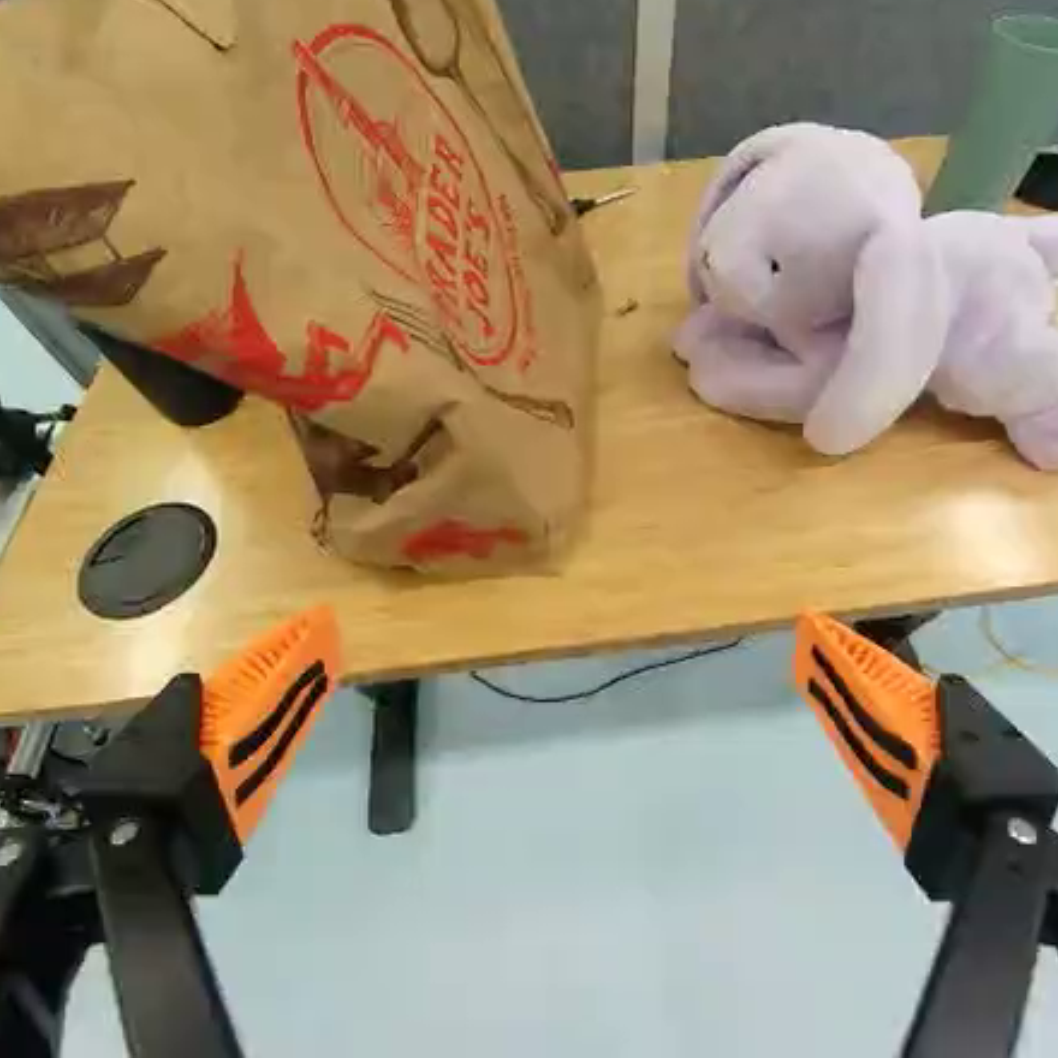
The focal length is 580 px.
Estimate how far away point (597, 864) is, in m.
0.894
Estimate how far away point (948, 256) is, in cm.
35.9
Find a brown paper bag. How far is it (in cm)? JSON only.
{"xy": [248, 138], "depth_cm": 20.5}
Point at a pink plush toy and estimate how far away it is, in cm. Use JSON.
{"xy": [842, 306], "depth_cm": 34.6}
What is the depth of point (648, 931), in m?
0.840
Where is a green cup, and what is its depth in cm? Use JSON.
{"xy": [1039, 61], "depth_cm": 46.8}
